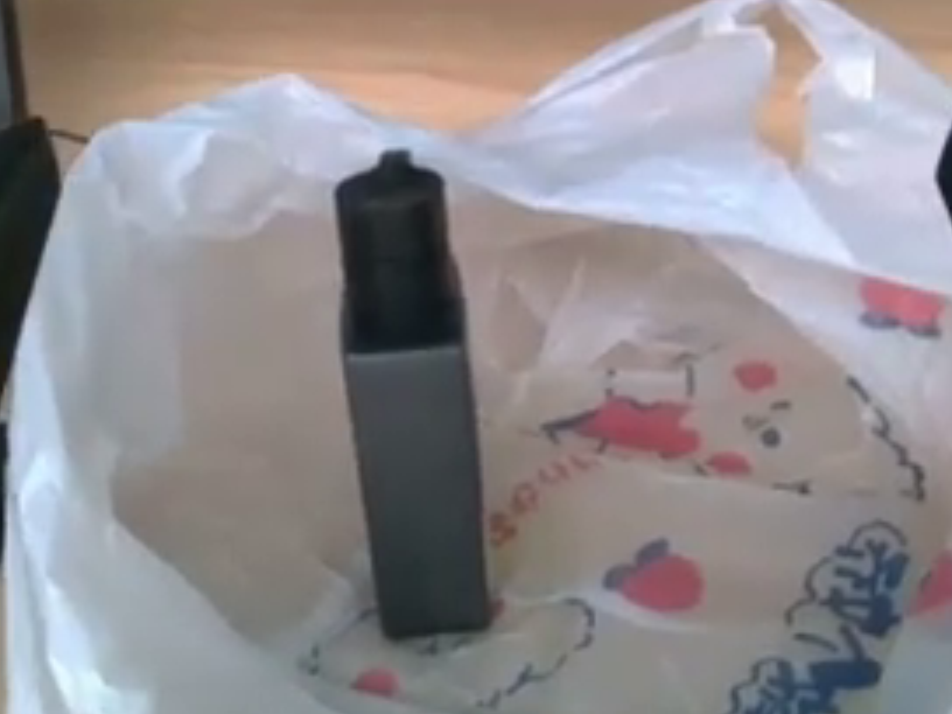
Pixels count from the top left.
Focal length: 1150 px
Prompt: From this photo, how wide is the dark bottle at (418,411) (centimetres)?
Response: 3.4 centimetres

Prompt: Measure longest side of the dark bottle at (418,411). Report lengths in centimetres.
Response: 14.2 centimetres

Prompt: Order the bag at (183,484) and the dark bottle at (418,411) by distance to the camera: which is closest?
Response: the dark bottle

